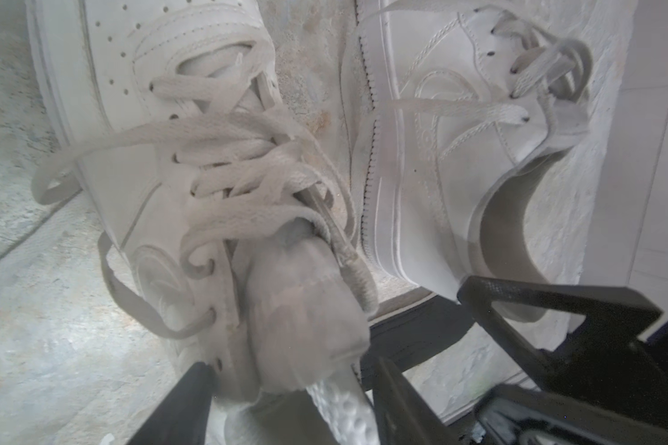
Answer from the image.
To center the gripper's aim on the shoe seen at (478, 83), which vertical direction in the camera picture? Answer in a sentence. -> To be aimed dead at the shoe seen at (478, 83), I should move in my camera view up.
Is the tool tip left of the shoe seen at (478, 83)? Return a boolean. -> true
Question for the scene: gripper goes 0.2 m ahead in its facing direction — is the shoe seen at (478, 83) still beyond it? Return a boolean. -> false
